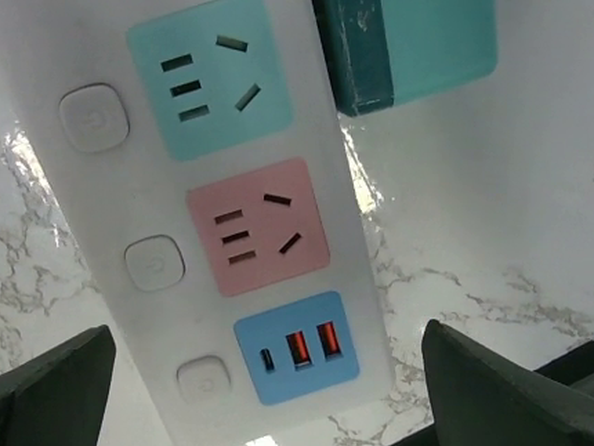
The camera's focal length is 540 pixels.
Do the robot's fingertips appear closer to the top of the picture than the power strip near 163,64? No.
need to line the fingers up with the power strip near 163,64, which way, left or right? Left, I think.
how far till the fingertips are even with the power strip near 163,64 42 mm.
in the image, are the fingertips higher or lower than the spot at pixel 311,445 In the image, the fingertips appear higher than the spot at pixel 311,445.
